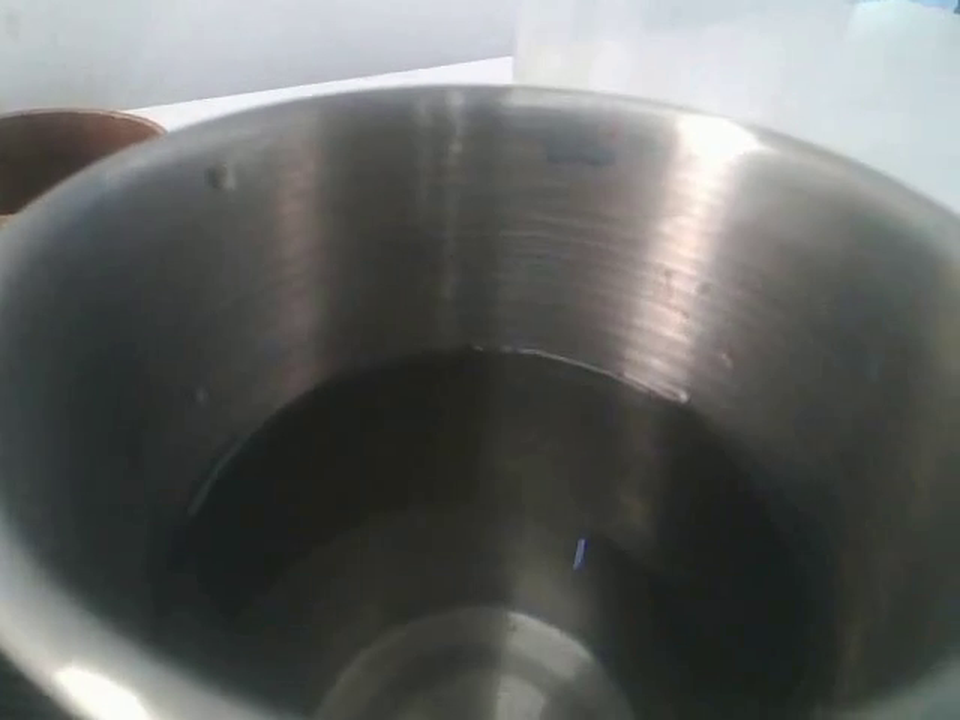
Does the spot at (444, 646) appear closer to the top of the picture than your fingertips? no
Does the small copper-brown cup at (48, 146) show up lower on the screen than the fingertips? no
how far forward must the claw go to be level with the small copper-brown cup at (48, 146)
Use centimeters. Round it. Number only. 10
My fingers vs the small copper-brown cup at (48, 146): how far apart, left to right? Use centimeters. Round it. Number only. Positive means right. -12
